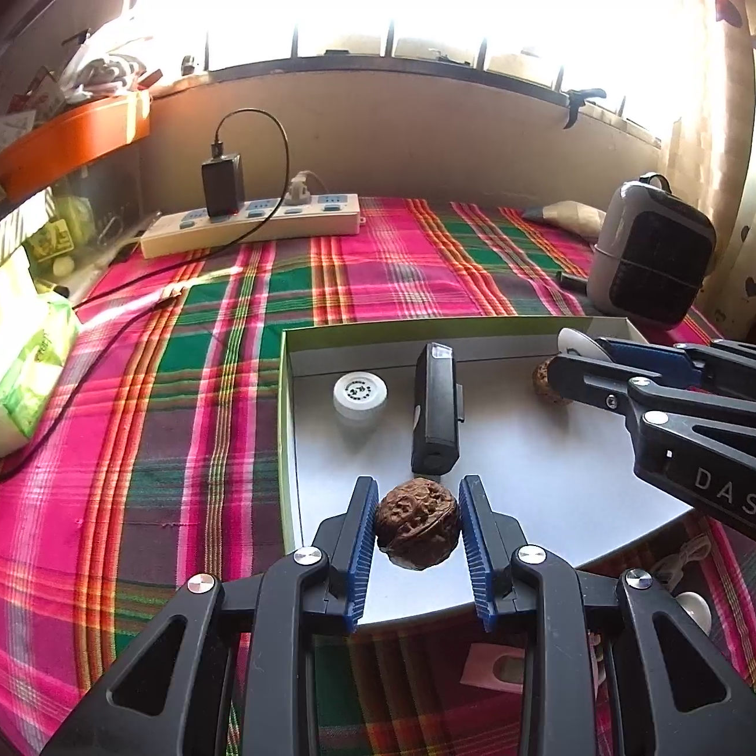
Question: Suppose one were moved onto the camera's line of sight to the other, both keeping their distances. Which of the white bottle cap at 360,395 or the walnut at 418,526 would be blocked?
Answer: The white bottle cap

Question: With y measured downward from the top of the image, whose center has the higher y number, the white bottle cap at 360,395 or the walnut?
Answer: The walnut

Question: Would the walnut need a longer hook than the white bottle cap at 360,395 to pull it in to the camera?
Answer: No

